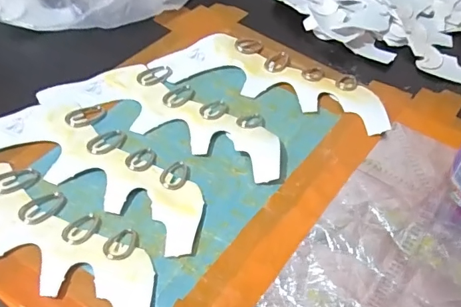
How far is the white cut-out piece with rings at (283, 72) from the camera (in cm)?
42.3
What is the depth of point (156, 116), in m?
0.38
